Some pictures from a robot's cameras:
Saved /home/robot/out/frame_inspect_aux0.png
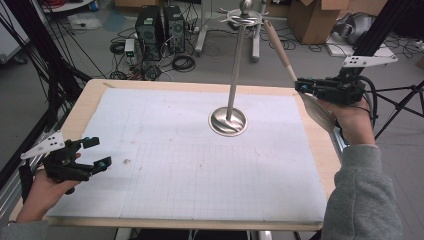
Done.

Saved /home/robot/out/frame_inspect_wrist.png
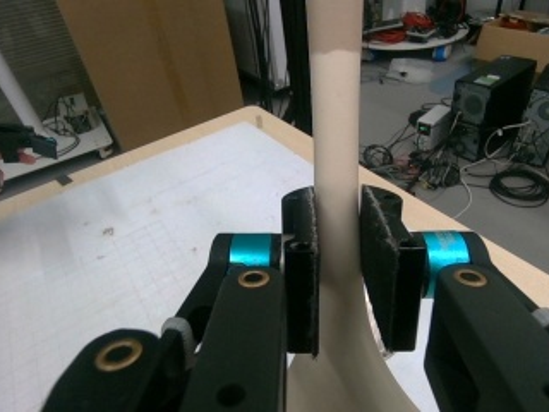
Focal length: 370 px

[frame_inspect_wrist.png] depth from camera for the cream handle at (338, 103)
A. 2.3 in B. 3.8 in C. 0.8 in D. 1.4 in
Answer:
B
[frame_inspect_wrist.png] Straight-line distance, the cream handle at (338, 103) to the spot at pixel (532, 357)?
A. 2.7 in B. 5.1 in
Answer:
A
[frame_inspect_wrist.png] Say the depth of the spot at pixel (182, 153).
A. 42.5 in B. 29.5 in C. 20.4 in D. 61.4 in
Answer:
B
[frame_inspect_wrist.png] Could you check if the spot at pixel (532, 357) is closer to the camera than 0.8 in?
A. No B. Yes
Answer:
A
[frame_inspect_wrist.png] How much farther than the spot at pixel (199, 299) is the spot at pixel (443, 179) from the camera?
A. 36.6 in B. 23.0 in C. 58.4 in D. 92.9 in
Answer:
C
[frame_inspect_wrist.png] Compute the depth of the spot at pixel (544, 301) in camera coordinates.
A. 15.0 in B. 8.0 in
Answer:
A
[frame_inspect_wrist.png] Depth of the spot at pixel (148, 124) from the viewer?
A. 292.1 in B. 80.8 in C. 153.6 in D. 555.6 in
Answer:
B
